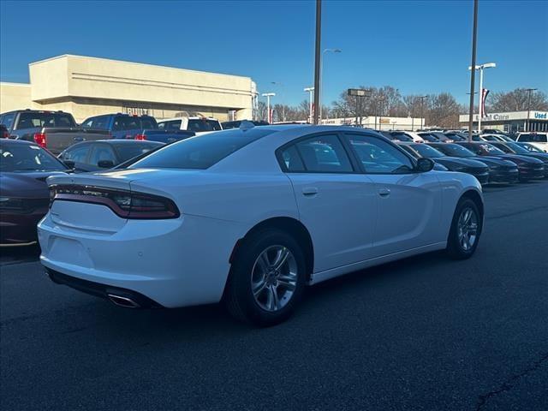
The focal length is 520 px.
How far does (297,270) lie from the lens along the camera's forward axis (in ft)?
13.6

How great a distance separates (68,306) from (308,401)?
2.66 m

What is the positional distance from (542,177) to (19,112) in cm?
1884

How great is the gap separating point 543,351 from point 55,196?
3715 millimetres

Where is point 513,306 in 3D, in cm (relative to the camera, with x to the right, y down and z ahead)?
(208, 87, 448)

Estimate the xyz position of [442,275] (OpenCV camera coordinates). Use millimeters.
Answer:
(1795, 744, 5504)

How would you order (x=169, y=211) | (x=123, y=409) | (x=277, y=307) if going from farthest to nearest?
(x=277, y=307), (x=169, y=211), (x=123, y=409)

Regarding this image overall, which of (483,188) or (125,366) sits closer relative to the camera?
(125,366)

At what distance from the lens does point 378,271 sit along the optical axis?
18.7 ft

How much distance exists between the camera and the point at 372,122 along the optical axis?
261 feet

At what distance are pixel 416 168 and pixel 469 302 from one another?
61.7 inches

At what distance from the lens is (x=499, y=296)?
187 inches

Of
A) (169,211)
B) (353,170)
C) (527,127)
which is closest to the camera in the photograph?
(169,211)

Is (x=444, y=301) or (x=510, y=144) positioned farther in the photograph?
(x=510, y=144)

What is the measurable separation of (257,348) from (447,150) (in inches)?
591

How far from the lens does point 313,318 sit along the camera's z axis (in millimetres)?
4223

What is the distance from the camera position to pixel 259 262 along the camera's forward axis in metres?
3.92

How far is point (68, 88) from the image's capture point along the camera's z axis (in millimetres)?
41250

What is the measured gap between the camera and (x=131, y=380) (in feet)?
10.5

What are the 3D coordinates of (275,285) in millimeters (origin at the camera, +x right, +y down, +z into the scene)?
(10, 627, 4039)

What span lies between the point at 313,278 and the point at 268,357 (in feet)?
3.36

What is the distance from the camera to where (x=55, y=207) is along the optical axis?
12.9 feet

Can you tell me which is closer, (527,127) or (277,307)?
(277,307)
